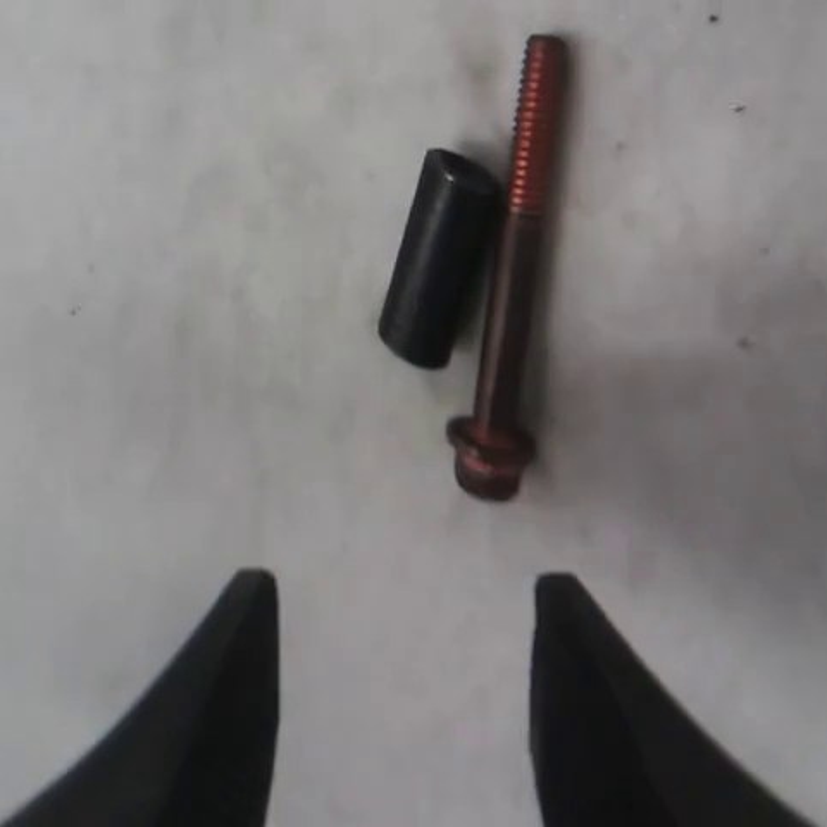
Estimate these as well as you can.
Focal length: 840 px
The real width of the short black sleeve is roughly 18 mm.
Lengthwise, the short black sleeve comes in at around 46 mm.
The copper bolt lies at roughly 178 mm from the camera.
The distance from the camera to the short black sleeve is 179 mm.
